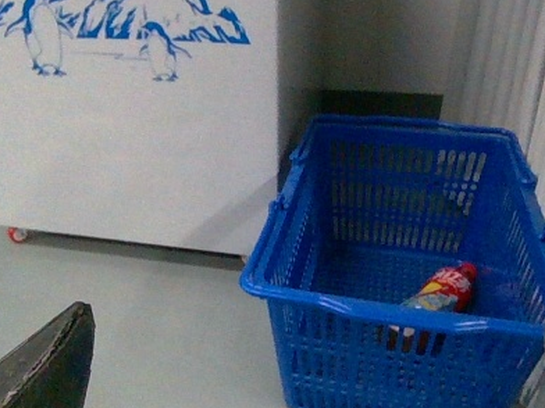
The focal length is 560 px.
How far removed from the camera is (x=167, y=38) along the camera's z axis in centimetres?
73.8

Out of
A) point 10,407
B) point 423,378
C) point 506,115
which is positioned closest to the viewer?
point 10,407

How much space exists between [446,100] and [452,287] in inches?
16.75

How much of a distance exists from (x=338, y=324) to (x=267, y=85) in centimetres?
33.5

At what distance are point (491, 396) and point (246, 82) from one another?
0.491 meters

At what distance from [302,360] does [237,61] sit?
0.395 metres

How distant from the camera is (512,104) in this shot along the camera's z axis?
32.66 inches

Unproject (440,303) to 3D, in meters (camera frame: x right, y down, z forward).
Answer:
(0.236, 0.140, 0.780)

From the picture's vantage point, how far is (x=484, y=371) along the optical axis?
0.592 metres

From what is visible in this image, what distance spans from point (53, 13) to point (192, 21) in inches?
7.74

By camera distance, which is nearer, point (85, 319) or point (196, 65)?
point (85, 319)

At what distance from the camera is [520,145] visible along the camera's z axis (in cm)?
78.1

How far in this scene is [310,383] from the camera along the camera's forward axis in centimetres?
67.8

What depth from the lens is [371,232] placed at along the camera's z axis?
3.172 ft

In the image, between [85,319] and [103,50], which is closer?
[85,319]

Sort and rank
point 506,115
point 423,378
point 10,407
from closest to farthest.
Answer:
point 10,407
point 423,378
point 506,115

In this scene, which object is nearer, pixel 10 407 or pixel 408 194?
pixel 10 407

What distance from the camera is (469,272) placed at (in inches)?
33.00

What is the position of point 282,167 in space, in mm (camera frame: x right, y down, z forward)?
(16, -55, 828)

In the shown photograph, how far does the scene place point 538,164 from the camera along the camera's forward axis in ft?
2.295

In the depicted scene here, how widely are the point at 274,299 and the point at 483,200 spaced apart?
43.0cm

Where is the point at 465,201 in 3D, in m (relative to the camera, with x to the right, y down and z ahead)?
(0.316, -0.004, 0.910)

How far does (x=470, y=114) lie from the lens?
1.033 metres
